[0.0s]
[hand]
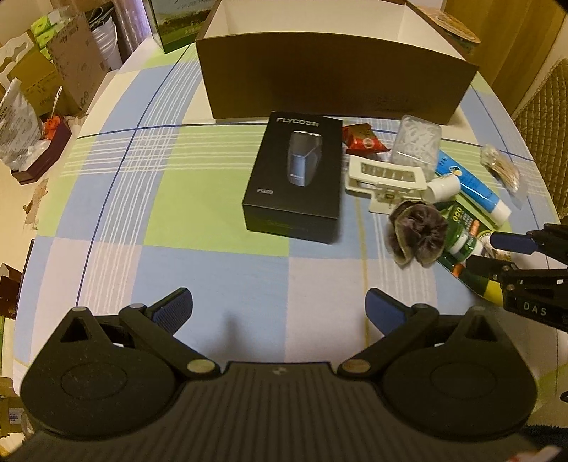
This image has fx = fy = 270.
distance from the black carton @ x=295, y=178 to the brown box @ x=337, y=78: 14.2 centimetres.
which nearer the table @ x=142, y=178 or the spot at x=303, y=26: The table @ x=142, y=178.
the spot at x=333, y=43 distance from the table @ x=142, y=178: 25.8 centimetres.
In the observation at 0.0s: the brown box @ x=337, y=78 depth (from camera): 26.1 centimetres.
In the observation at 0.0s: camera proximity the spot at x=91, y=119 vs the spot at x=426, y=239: The spot at x=426, y=239.
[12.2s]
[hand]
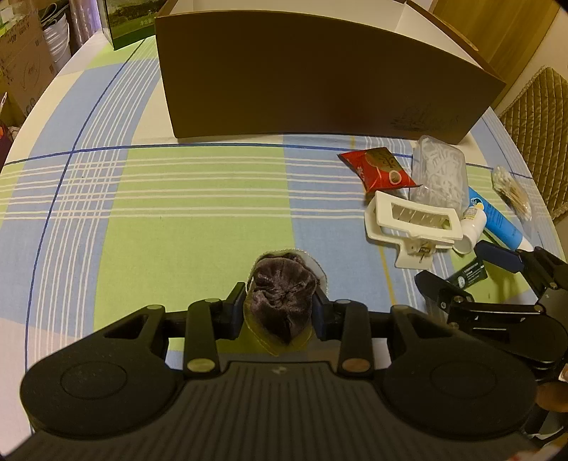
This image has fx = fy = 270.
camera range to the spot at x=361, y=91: 19.7 centimetres.
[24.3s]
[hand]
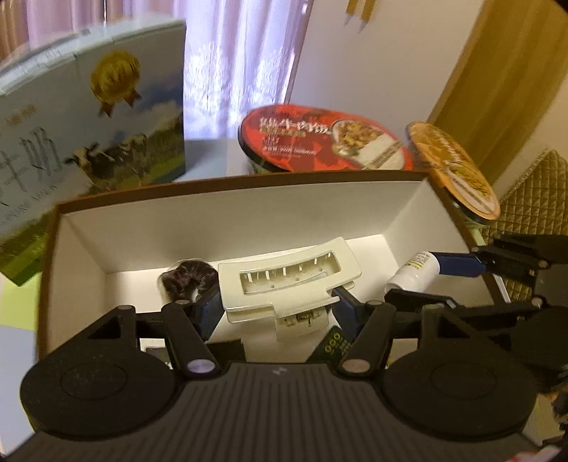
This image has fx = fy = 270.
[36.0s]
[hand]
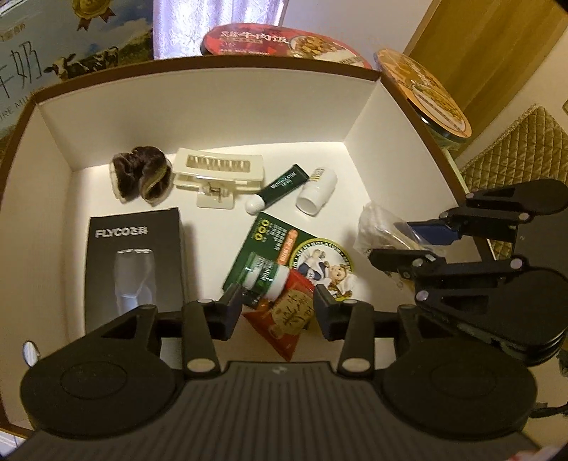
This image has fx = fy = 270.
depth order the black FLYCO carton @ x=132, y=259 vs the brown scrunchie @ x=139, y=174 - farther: The brown scrunchie.
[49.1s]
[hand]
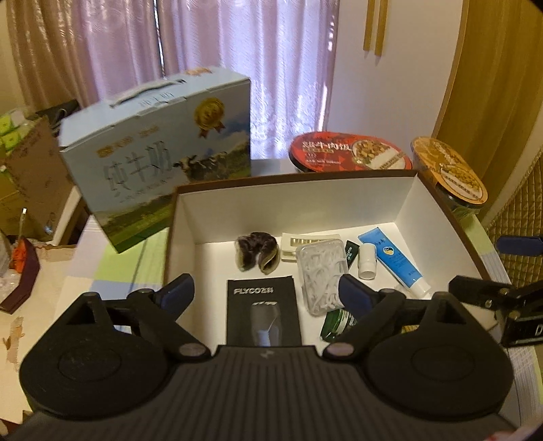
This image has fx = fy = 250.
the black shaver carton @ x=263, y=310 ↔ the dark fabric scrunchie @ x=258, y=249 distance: 9.8 centimetres.
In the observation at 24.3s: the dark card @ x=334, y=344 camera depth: 23.5 centimetres.
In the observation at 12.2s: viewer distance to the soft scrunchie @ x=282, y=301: 13.0 centimetres.
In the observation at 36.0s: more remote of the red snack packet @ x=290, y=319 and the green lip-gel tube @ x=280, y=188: The green lip-gel tube.
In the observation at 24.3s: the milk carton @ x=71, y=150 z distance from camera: 17.1 centimetres.
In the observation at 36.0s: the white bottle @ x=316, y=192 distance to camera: 25.1 centimetres.
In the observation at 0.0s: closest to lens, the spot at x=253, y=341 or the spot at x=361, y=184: The spot at x=253, y=341.
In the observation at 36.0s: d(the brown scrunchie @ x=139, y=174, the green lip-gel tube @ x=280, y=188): 13.8 centimetres.
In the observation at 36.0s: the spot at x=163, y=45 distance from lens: 90.4 centimetres.
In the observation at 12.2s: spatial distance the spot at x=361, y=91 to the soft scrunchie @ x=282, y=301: 18.0 centimetres.
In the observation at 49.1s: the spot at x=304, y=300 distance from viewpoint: 29.5 centimetres.
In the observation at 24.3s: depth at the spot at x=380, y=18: 47.9 centimetres.
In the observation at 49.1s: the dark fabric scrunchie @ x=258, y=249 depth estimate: 33.7 centimetres.
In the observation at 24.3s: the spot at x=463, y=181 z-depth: 29.9 centimetres.
